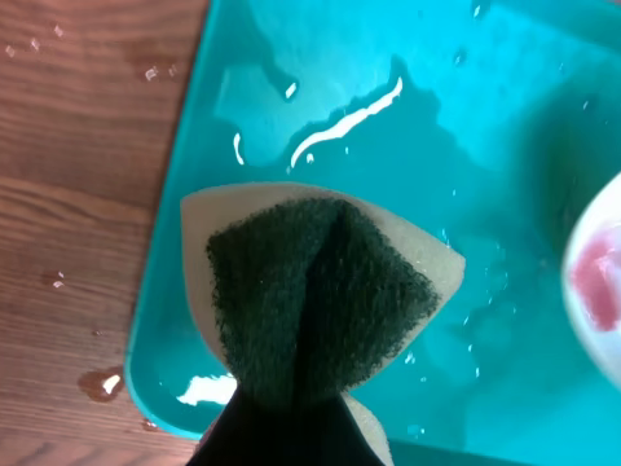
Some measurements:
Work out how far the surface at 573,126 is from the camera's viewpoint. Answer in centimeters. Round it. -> Around 26 centimeters.
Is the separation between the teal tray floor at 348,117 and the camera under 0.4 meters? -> yes
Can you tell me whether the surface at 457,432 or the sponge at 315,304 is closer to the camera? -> It's the sponge at 315,304.
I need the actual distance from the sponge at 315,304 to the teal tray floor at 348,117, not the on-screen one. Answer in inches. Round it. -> They're about 7 inches apart.
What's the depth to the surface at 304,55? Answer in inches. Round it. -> Roughly 9 inches.
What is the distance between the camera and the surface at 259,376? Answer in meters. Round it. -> Somewhere near 0.07 meters.
